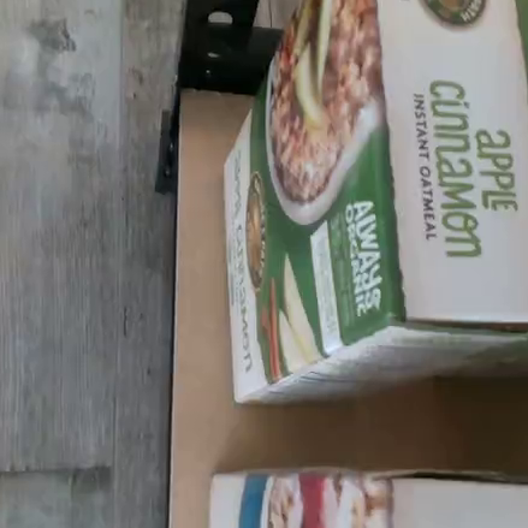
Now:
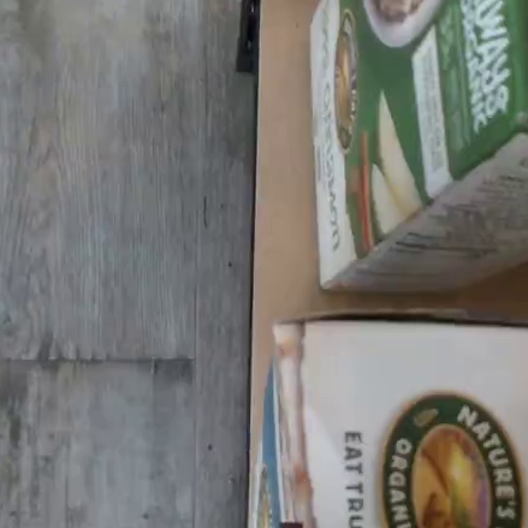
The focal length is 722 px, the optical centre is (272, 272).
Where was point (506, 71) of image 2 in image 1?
[379, 278]
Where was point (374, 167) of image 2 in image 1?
[281, 312]
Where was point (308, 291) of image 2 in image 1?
[225, 403]
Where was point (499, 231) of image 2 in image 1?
[384, 372]
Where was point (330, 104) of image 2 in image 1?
[242, 243]
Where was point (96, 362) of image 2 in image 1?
[15, 474]
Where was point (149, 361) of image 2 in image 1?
[67, 471]
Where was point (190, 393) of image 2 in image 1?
[108, 501]
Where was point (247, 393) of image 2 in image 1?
[164, 498]
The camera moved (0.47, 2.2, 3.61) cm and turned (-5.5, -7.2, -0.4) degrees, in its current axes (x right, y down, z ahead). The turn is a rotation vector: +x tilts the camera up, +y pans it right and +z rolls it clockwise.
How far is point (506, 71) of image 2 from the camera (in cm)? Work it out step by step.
Match in image 1: (379, 278)
Lens distortion: small
With the camera's turn undone = (379, 278) rotated by (5.5, 7.2, 0.4) degrees = (475, 209)
Shift in y = 209 - 71 = 138 px
Pixels from centre = 209 - 272 = -63 px
Depth = (focal length * move down - pixels from centre * move ahead) / shift = (722 * 2.2 - (-63) * 3.61) / 138 = (1588.4 - (-227.43)) / 138 = 1815.83 / 138 = 13.2 cm
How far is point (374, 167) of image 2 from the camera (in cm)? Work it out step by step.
Match in image 1: (281, 312)
Lens distortion: small
With the camera's turn undone = (281, 312) rotated by (5.5, 7.2, 0.4) degrees = (372, 243)
Shift in y = 243 - 167 = 76 px
Pixels from centre = 243 - 272 = -29 px
Depth = (focal length * move down - pixels from centre * move ahead) / shift = (722 * 2.2 - (-29) * 3.61) / 76 = (1588.4 - (-104.69)) / 76 = 1693.09 / 76 = 22.3 cm
